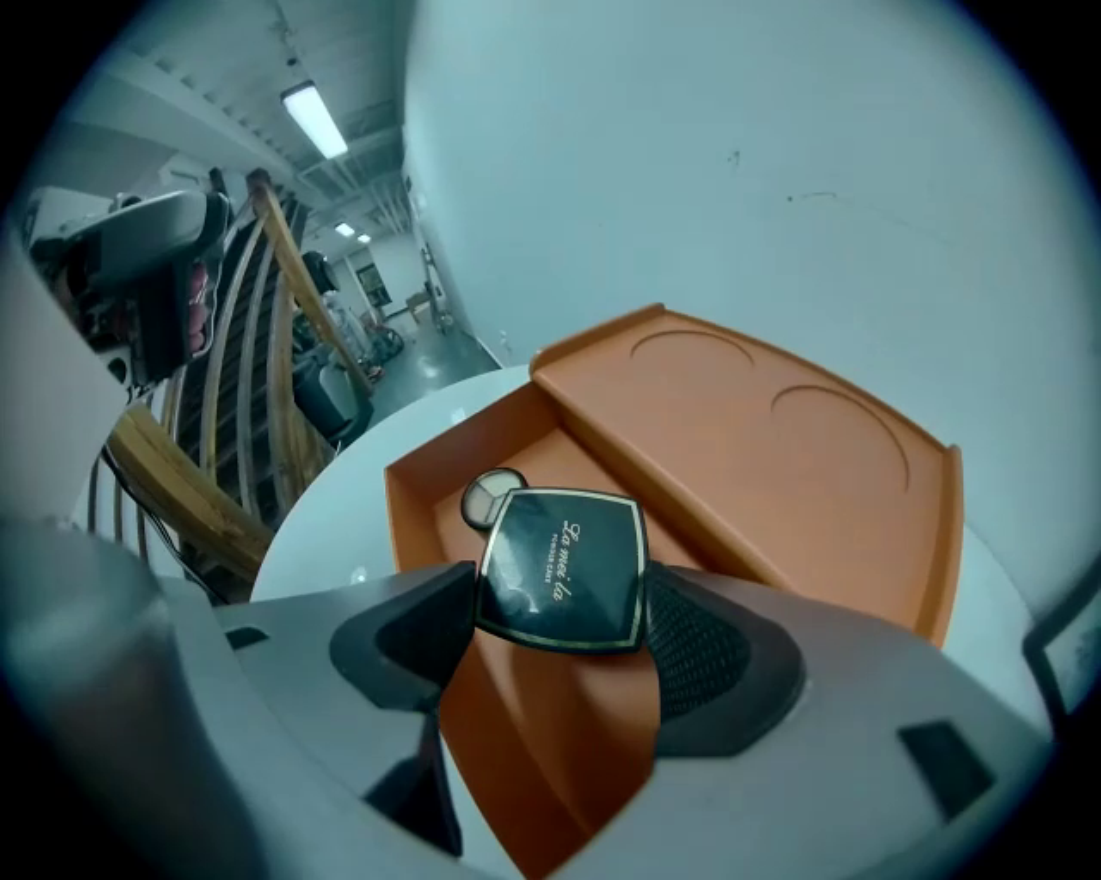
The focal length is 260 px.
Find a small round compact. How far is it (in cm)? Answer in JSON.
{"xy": [484, 499], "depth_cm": 16.8}
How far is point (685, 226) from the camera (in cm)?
23.4
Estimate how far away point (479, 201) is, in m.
0.724
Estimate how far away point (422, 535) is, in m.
0.153
